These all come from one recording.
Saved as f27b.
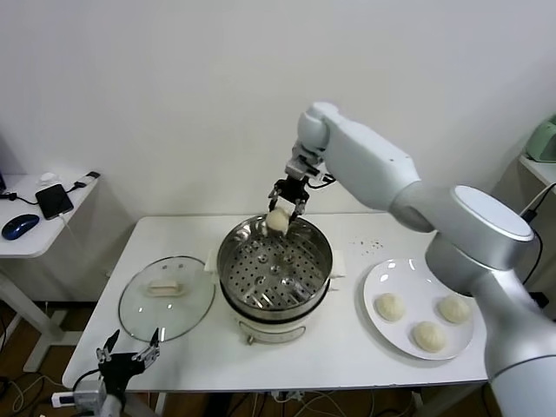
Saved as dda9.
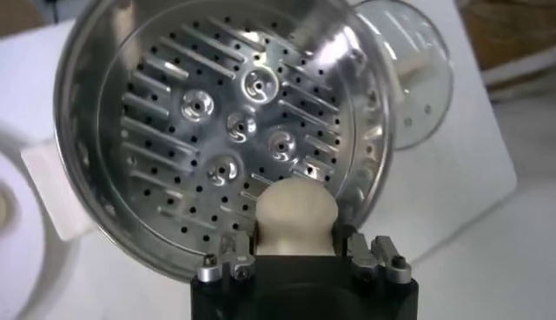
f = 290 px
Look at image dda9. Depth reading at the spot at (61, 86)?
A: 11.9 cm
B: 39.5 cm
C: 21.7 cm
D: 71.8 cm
C
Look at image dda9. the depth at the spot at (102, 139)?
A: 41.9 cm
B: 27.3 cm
B
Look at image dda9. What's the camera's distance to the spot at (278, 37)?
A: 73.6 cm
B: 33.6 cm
B
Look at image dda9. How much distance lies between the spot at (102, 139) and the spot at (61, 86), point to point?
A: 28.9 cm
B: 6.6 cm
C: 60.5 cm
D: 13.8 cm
B
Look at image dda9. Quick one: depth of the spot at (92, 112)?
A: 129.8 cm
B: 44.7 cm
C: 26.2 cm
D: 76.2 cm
C
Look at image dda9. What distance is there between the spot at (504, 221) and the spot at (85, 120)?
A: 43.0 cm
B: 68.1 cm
B
